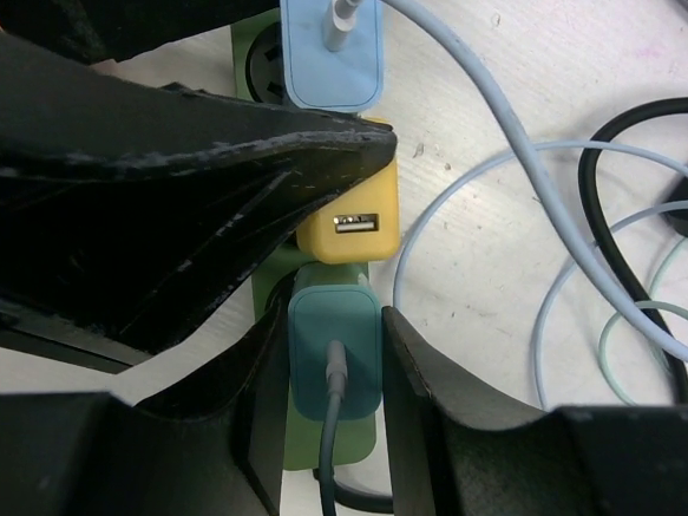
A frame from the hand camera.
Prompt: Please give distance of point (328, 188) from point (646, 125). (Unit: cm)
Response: Taking depth into account, point (328, 188) and point (646, 125) are 18.5 cm apart.

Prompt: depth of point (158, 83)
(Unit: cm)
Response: In this image, the depth of point (158, 83) is roughly 18.7 cm.

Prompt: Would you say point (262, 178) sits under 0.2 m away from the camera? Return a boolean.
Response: True

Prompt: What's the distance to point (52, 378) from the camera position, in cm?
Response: In this image, the depth of point (52, 378) is roughly 19.8 cm.

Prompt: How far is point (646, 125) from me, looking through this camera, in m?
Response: From the lens, point (646, 125) is about 0.218 m away.

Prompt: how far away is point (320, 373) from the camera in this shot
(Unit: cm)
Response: The distance between the lens and point (320, 373) is 13.6 cm.

